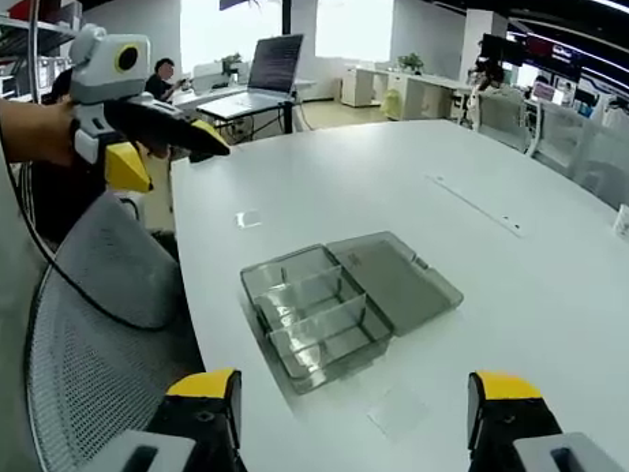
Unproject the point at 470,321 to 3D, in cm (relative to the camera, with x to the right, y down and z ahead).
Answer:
(19.7, 10.9, 31.8)

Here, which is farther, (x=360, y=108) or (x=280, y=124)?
(x=360, y=108)

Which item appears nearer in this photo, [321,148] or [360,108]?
[321,148]

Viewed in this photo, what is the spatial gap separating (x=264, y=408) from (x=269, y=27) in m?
4.66

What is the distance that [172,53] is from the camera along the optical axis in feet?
10.48

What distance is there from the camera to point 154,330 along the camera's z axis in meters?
0.30

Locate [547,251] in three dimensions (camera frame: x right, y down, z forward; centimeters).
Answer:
(44.5, 2.7, 41.8)

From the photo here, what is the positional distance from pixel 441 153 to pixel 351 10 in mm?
4660

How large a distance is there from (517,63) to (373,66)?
239.7 cm

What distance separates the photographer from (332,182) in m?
0.63

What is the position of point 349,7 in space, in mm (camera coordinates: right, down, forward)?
(476, -3900, 3721)

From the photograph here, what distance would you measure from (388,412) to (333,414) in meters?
0.05

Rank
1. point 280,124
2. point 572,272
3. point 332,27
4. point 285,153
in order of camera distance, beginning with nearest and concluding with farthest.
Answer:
point 572,272, point 285,153, point 280,124, point 332,27

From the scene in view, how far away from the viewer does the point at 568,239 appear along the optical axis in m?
0.45

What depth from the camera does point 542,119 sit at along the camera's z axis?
1359 millimetres

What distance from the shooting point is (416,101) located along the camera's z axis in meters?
3.64

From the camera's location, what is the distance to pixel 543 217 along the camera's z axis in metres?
0.52

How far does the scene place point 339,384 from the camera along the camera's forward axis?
0.881 feet

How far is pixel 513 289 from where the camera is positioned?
35.2 cm

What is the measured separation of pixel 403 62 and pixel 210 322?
463.1cm

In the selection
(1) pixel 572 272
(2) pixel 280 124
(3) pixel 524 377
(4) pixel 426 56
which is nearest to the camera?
(3) pixel 524 377

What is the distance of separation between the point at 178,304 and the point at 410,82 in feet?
13.42

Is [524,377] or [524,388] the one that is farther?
[524,377]
